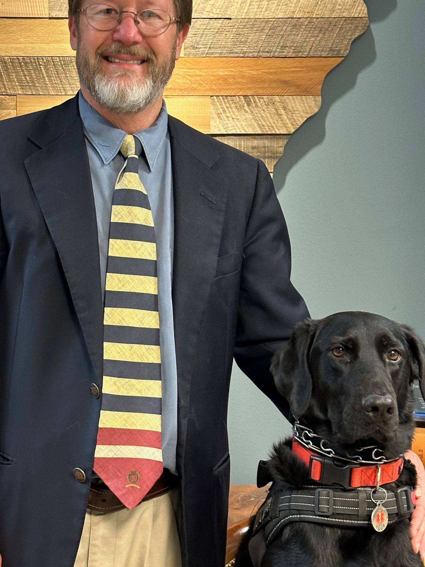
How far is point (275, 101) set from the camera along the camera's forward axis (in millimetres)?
1968

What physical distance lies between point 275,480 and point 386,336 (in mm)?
292

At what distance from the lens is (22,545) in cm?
110

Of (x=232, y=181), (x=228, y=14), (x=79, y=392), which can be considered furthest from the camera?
(x=228, y=14)

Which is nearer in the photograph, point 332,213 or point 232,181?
point 232,181

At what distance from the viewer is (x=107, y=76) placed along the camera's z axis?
1243 mm

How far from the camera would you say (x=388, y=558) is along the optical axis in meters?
1.12

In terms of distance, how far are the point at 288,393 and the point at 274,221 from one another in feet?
1.10

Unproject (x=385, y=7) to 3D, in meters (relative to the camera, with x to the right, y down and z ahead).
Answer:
(0.46, -0.74, 1.99)

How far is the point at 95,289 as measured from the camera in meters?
1.13

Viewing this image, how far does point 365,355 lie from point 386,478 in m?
0.19

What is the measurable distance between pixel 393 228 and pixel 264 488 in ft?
2.51

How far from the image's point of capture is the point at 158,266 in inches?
47.5

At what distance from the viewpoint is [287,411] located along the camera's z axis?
1.35 m

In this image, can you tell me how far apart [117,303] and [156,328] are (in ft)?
0.24

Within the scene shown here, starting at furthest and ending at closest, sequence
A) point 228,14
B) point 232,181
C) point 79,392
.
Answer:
point 228,14 > point 232,181 > point 79,392

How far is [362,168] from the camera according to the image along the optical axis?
6.70 ft

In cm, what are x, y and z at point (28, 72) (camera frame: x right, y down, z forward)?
(-48, -55, 195)

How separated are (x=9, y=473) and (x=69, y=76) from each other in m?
1.18

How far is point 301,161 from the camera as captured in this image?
204 centimetres

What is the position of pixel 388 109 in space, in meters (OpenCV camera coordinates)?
(0.47, -0.47, 2.02)

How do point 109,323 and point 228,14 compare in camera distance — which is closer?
point 109,323

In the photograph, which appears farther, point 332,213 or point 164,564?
point 332,213
